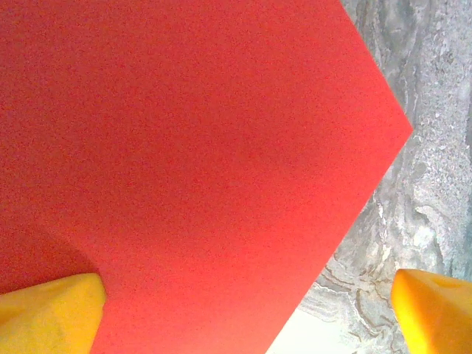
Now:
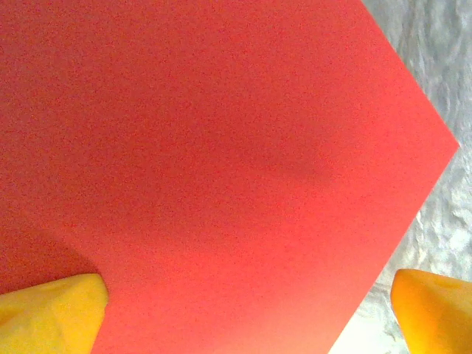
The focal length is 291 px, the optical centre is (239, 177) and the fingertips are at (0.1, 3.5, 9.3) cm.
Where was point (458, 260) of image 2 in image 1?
[422, 258]
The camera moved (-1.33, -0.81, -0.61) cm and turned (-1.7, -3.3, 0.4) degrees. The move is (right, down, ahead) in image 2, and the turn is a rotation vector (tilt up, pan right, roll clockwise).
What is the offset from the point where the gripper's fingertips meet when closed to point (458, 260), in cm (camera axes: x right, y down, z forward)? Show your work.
Match in image 1: (422, 258)
Lens distortion: small
With the camera's turn undone = (422, 258) rotated by (1.7, 3.3, -0.4) degrees = (445, 250)
Shift in x = 445 - 458 = -13 px
Pixels from centre = 445 - 239 = 206 px
Depth = (focal length * move right - pixels from centre * move ahead) / shift = (291 * (-1.33) - 206 * (-0.61)) / (-13) = (-387.03 - (-125.66)) / (-13) = -261.37 / (-13) = 20.1 cm
Right of the camera ≈ 15.4 cm
Down from the camera ≈ 5.9 cm
Offset = (right, down, depth) - fingertips = (15.4, 5.9, 20.1) - (0.1, 3.5, 9.3) = (15.3, 2.4, 10.8) cm
Between the fingers? no
